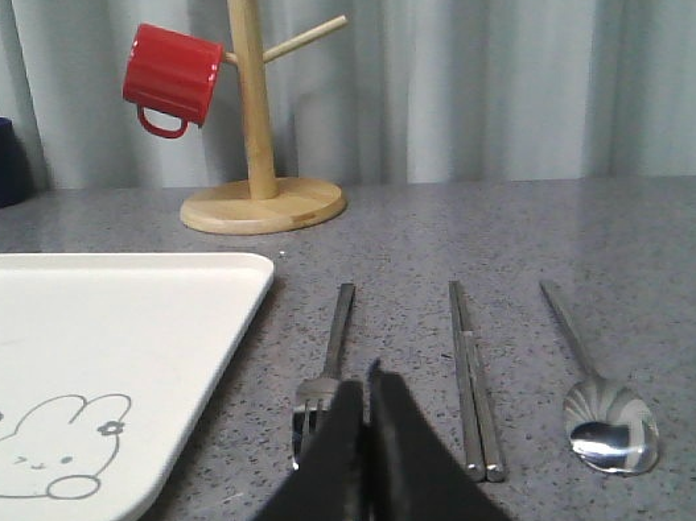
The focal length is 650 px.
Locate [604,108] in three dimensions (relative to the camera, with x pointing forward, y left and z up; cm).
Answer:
(63.5, -25.2, 14.9)

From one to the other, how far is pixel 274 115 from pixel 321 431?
60.2cm

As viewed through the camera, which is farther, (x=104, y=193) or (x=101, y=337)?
(x=104, y=193)

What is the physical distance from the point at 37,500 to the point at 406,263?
280 millimetres

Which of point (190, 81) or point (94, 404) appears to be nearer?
point (94, 404)

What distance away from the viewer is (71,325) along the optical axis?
1.290ft

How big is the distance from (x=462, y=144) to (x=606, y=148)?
0.14m

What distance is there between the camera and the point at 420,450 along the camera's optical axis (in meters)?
0.09

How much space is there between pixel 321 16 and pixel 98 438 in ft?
1.51

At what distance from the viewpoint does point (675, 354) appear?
0.33 m

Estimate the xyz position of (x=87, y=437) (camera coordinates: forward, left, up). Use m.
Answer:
(0.289, 0.113, -0.077)

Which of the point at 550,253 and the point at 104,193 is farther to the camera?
the point at 104,193

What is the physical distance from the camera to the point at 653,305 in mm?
384

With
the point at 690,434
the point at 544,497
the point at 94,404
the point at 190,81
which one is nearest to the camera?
the point at 544,497

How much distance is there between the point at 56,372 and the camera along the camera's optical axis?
13.50 inches

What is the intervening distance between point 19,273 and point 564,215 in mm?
426

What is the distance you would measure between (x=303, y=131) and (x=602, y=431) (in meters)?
0.47

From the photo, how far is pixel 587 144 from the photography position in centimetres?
64.6

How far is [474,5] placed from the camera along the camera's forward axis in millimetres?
609

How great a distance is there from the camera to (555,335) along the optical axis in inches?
14.01

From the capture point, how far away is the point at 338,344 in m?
0.35

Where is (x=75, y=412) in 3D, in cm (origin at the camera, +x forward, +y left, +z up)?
(30.8, 12.6, -7.0)

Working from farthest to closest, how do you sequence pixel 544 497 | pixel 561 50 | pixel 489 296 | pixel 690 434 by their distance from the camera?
pixel 561 50, pixel 489 296, pixel 690 434, pixel 544 497
